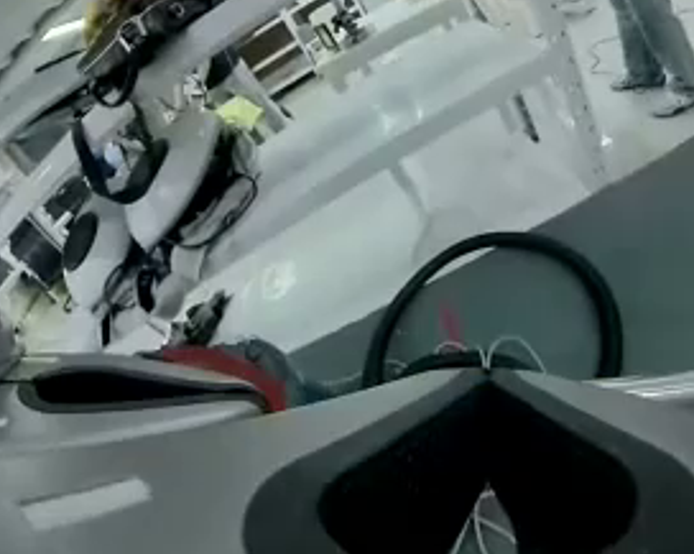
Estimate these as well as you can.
Depth-wise, of the surface at (169, 297) and the surface at (299, 274), the nearer is the surface at (169, 297).
In this image, the depth of the surface at (435, 42) is roughly 102.7 centimetres.
The depth at the surface at (511, 264) is 82.6 centimetres.
Of the surface at (468, 233) and the surface at (595, 34), the one nearer the lens is the surface at (468, 233).
From the look of it, the surface at (470, 24) is 97.8 centimetres from the camera.
As the crow flies, the surface at (299, 274) to the surface at (435, 42) is 101.4 centimetres.
